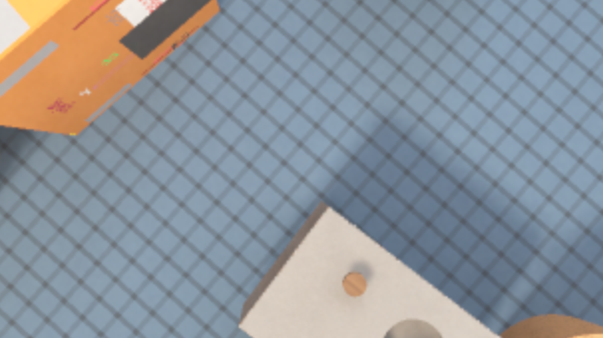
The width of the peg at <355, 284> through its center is 8 mm.
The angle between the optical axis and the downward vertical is 1°.
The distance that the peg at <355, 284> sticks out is 6 mm.
